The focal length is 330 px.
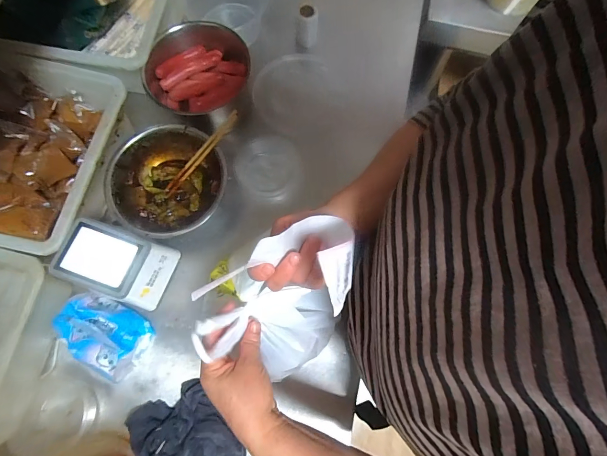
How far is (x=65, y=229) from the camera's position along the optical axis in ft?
1.480

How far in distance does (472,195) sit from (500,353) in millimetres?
107

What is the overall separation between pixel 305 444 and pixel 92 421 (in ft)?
1.195

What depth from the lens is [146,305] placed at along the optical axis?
507mm

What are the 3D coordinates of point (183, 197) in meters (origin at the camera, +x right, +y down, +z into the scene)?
(-0.207, -0.052, 0.570)

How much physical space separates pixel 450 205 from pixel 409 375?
12.5 centimetres

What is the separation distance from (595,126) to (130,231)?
1.694 ft

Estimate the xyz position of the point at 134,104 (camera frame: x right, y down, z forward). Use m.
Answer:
(-0.309, -0.227, 0.609)

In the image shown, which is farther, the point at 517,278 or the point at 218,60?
the point at 218,60

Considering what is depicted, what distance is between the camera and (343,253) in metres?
0.275

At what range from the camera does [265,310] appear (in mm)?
389

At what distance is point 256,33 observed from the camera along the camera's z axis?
647mm

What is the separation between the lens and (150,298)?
502mm

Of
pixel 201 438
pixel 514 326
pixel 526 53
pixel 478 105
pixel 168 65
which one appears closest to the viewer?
pixel 514 326

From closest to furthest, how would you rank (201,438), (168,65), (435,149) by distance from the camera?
1. (435,149)
2. (201,438)
3. (168,65)

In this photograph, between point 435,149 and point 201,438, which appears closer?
point 435,149

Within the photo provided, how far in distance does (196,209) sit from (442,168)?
0.424 meters

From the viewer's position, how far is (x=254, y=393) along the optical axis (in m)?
0.329

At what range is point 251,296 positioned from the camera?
38.8 centimetres

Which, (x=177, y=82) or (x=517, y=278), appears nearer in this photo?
(x=517, y=278)

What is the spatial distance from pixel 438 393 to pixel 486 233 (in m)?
0.106

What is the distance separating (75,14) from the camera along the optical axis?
581 mm

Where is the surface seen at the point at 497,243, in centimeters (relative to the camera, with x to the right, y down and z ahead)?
(11.8, 0.9, 20.3)
